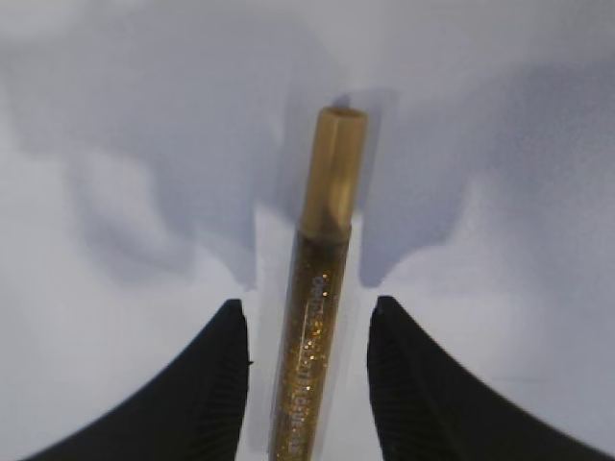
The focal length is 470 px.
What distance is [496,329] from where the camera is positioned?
0.463ft

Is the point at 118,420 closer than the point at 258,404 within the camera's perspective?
Yes

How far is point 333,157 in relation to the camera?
0.111 metres

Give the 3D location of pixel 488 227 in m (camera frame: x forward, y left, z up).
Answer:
(0.127, -0.048, -0.004)

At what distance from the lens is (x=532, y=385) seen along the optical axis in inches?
5.89

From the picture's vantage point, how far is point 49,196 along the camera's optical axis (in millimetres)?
133

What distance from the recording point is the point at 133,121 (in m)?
0.122

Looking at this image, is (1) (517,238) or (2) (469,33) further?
(1) (517,238)

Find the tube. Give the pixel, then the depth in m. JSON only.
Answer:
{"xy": [317, 289], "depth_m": 0.125}

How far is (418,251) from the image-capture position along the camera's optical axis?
13.2 centimetres

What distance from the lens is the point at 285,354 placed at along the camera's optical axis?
0.450 ft

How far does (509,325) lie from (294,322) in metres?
0.064

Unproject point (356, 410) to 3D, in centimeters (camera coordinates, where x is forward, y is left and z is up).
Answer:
(16.0, -1.6, -6.7)

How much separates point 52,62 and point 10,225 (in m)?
0.051

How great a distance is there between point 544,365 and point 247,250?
9.7cm

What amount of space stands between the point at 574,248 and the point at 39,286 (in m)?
0.156

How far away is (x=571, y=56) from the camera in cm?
10.8

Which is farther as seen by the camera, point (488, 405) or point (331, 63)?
point (331, 63)
